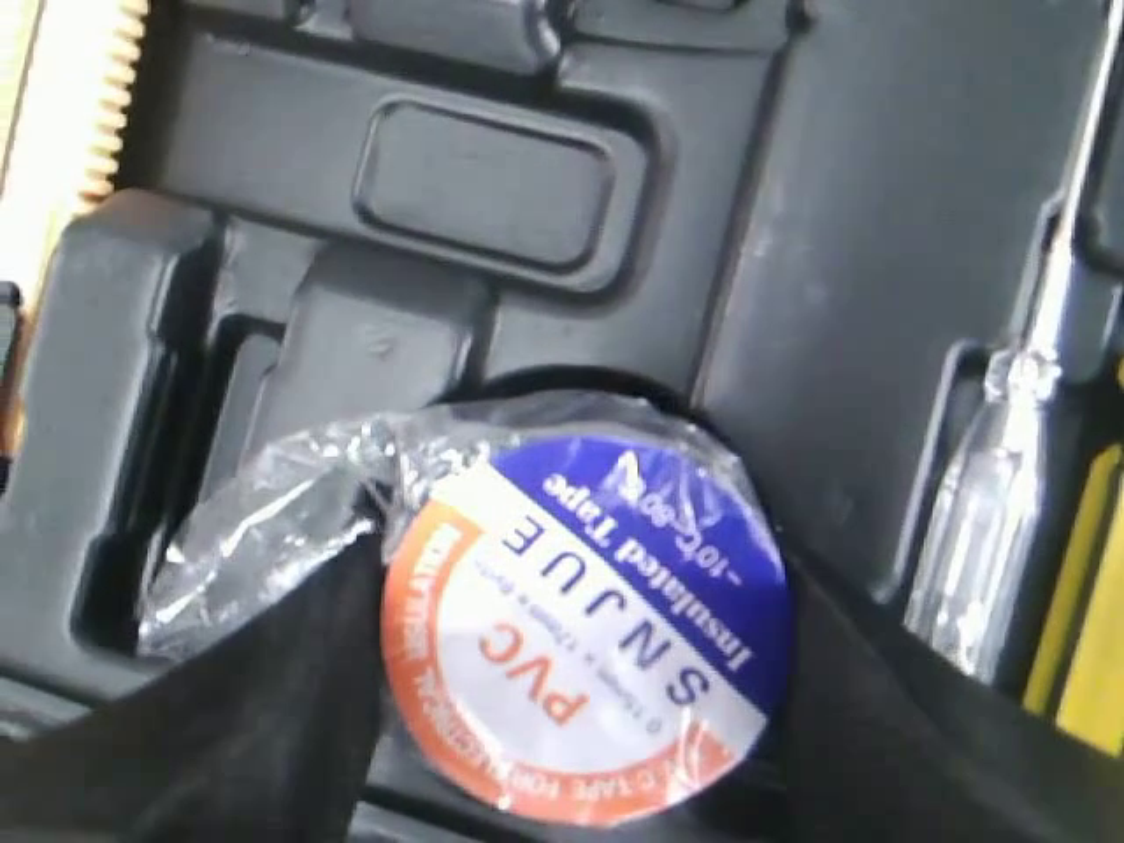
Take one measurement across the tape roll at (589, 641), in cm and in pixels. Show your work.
True span ≈ 4.4 cm
Opposite edges: (383, 615), (788, 644)
Span in the image = √((788 − 383)² + (644 − 615)²) = 406 px
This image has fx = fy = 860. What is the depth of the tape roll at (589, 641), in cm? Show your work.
Distance = focal length × true span / span in the image = 860 × 4.4 / 406 = 9.3 cm
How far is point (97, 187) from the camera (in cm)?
13.2
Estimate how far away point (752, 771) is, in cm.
10.7
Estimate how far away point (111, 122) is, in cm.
13.2
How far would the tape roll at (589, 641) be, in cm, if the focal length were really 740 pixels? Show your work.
Distance = focal length × true span / span in the image = 740 × 4.4 / 406 = 8.0 cm
